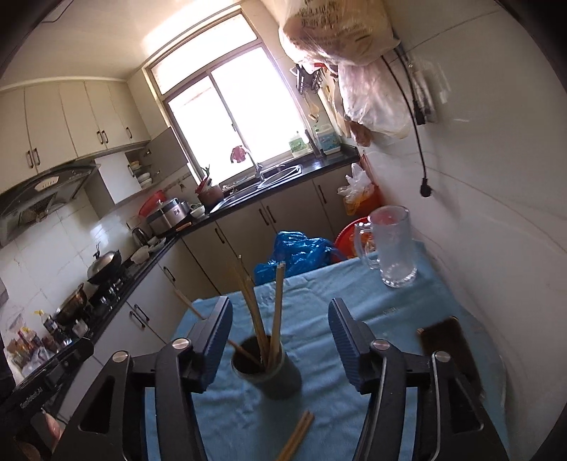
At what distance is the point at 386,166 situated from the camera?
31.27 inches

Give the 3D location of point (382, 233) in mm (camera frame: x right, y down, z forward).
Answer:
(187, -20, 363)

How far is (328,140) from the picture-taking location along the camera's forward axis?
1545 mm

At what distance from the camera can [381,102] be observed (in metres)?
0.43

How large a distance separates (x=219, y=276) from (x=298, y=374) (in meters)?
1.55

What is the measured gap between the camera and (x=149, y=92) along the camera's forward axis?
1.48 metres

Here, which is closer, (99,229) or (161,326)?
(161,326)

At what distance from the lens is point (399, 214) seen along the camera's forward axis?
359 millimetres

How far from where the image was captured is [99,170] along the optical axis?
3.780 feet

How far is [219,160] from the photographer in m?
1.93

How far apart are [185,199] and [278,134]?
110.2 centimetres

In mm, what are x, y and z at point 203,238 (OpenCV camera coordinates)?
(-577, -53, 1592)

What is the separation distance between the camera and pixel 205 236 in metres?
1.58

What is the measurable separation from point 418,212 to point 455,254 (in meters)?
0.24

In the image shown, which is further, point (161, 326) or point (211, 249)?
point (211, 249)

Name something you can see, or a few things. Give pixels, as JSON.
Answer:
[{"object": "glass mug", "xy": [392, 244]}]

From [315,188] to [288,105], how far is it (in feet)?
3.01

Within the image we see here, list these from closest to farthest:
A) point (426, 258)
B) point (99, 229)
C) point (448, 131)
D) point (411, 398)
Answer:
1. point (411, 398)
2. point (448, 131)
3. point (426, 258)
4. point (99, 229)
